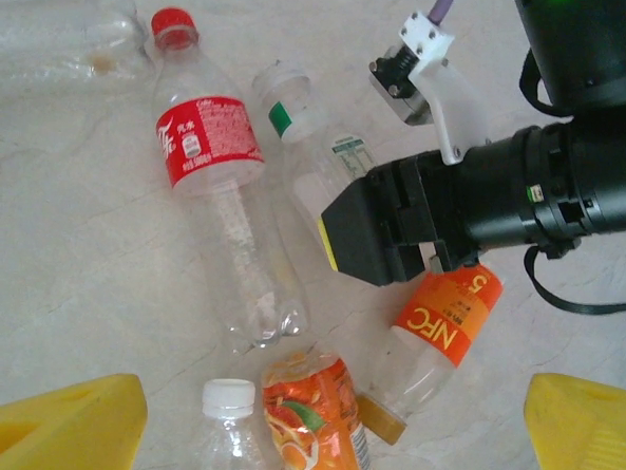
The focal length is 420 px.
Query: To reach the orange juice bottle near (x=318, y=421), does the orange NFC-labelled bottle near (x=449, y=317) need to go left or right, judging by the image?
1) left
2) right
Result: 1)
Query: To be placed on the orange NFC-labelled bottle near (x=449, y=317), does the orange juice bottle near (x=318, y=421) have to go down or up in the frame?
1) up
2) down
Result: 1)
